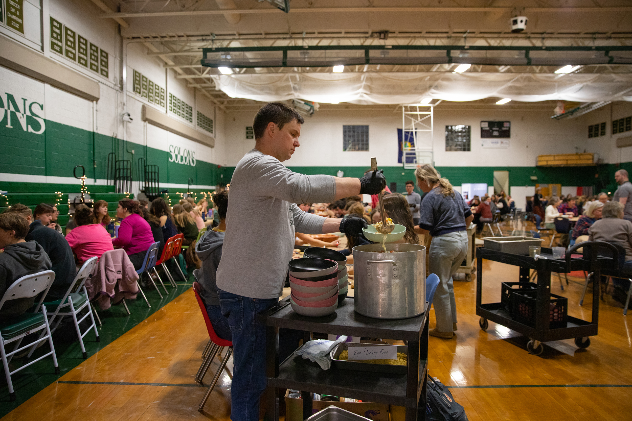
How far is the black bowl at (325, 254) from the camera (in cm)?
170.1
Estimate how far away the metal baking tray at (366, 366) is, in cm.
149.6
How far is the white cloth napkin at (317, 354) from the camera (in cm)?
157.1
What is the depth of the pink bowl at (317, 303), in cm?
139.0
